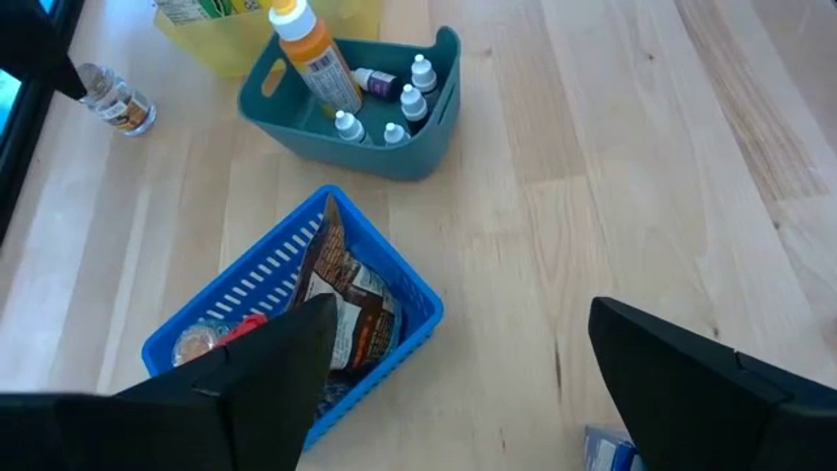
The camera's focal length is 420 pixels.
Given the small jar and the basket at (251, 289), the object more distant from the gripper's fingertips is the small jar.
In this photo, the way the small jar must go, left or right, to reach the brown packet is right.
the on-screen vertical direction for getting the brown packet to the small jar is up
